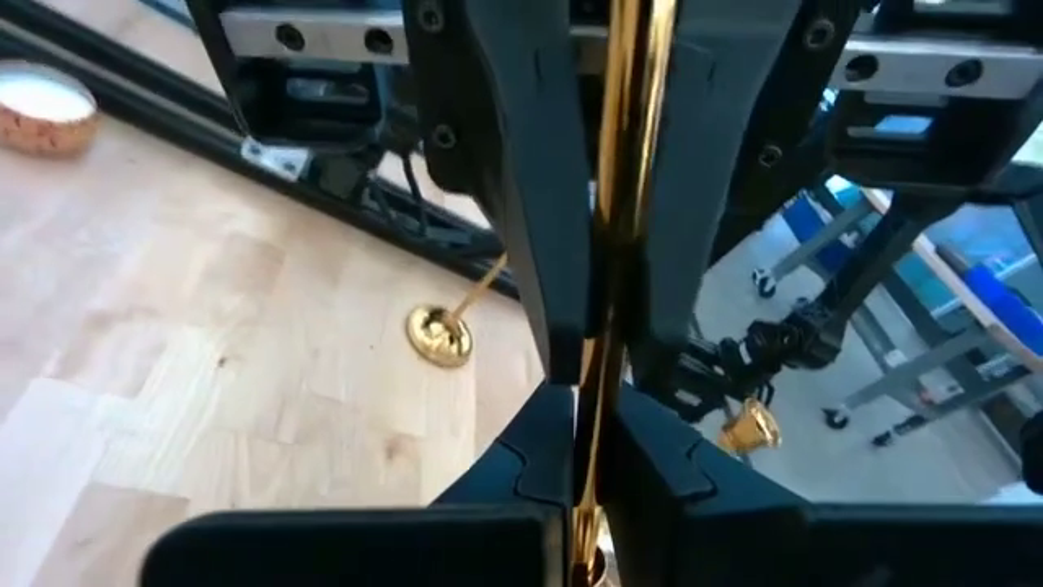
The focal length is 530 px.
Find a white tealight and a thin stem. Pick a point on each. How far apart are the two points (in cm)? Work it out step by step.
White tealight: pixel (39, 111), depth ~ 35.1 cm
Thin stem: pixel (594, 383), depth ~ 8.7 cm
Offset in the image plane ~ 36.5 cm
Depth offset = 35.1 - 8.7 = 26.4 cm
Distance = sqrt(offset in the image plane**2 + depth offset**2) = sqrt(36.5**2 + 26.4**2) = 45.0 cm
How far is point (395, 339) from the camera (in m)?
0.45
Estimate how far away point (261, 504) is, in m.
0.31
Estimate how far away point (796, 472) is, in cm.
245.5
